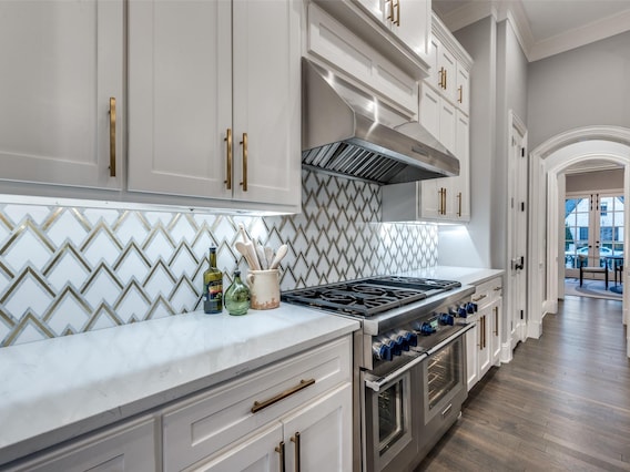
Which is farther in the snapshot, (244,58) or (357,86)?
(357,86)

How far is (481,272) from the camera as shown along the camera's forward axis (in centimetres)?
298

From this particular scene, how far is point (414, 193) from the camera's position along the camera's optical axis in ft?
7.85

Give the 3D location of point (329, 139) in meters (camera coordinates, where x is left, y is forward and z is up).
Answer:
(-0.06, 1.43, 0.42)

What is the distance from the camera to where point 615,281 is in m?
8.28

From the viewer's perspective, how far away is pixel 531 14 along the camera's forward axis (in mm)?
3510

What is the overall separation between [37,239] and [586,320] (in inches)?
242

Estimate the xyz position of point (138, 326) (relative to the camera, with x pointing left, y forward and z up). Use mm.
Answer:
(674, 1219, -344)

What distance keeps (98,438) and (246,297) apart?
0.80 m

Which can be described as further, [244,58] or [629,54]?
[629,54]

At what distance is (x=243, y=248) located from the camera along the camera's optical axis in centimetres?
149

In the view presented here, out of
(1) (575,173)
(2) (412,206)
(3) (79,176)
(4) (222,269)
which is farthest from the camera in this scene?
(1) (575,173)

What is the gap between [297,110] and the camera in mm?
1470

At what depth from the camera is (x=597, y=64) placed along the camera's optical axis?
3722 millimetres

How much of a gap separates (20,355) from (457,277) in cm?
262

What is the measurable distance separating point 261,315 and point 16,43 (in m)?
1.14

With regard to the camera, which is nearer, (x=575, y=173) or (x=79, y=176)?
(x=79, y=176)

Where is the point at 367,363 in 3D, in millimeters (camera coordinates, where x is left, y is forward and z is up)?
(-205, 1299, -504)

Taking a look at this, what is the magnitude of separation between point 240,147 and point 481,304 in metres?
2.28

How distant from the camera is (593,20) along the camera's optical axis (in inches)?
141

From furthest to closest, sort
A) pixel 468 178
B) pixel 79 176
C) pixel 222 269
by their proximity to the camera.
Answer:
pixel 468 178, pixel 222 269, pixel 79 176

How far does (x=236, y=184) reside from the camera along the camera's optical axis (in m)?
1.20

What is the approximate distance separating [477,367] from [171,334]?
7.60ft
